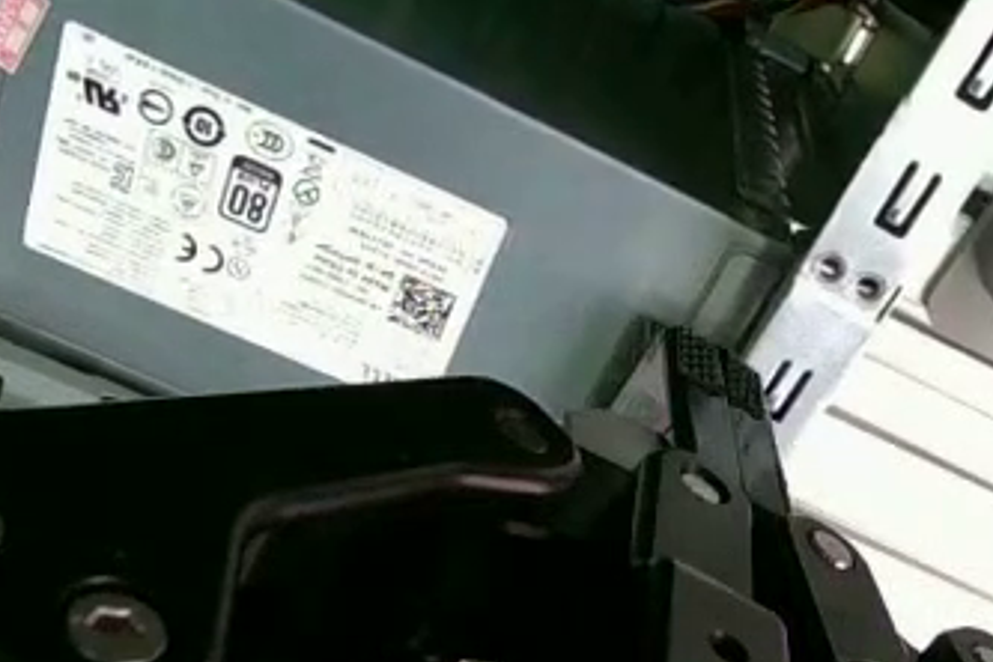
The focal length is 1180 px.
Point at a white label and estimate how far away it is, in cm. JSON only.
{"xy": [198, 201], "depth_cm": 20.3}
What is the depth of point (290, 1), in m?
0.18
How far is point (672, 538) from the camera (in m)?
0.11
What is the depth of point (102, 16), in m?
0.19
